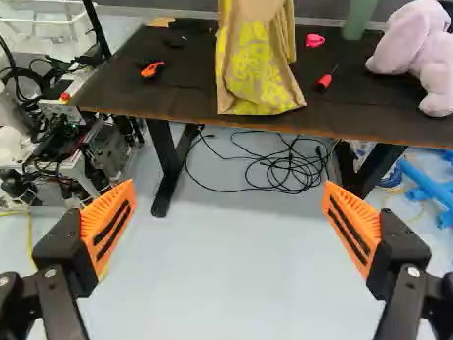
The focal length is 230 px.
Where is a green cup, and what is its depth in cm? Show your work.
Pixel: (362, 10)
Opposite edges: (349, 8), (372, 15)
Span in pixels = √((372 − 349)² + (15 − 8)²) = 24 px
Actual span ≈ 8.4 cm
Depth = focal length × actual span / span in pixels = 230 × 8.4 / 24 = 80.5 cm
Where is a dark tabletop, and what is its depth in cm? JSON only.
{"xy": [147, 95], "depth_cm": 61.2}
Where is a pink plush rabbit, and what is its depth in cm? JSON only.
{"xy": [432, 58], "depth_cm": 56.0}
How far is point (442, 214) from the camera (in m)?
1.047
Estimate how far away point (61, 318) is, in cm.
8.8
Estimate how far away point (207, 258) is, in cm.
93.0
